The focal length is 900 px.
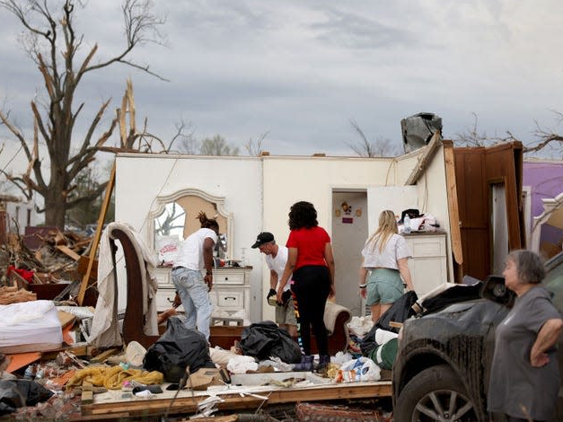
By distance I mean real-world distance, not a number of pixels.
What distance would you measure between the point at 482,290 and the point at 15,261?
1692cm

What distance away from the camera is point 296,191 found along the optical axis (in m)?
16.7

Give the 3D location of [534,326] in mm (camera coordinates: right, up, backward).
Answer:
(1331, -606, -4689)

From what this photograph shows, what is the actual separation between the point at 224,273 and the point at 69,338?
3885mm

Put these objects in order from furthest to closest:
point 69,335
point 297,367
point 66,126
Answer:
point 66,126 > point 69,335 > point 297,367

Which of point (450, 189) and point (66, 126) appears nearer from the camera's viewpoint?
point (450, 189)

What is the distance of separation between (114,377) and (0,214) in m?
18.1

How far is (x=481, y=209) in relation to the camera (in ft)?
47.2

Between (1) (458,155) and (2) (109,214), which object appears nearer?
(1) (458,155)

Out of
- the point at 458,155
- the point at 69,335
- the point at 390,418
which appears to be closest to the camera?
the point at 390,418

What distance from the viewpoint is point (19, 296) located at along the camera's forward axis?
13.4 m

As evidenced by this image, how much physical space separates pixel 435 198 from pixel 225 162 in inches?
167

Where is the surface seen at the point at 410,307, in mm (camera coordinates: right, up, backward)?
(1514, -1130, -10463)

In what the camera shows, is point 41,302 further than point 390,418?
Yes

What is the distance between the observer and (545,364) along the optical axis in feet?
15.3

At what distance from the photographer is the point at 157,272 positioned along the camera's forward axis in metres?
15.5

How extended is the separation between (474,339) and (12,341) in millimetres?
6770

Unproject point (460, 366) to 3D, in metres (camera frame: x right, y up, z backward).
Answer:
(1.14, -1.00, -5.71)

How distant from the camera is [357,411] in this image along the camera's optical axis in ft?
27.7

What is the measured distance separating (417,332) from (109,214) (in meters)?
36.7

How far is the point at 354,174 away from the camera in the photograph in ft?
55.1

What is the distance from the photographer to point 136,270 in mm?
12099

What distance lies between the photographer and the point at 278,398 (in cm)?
862
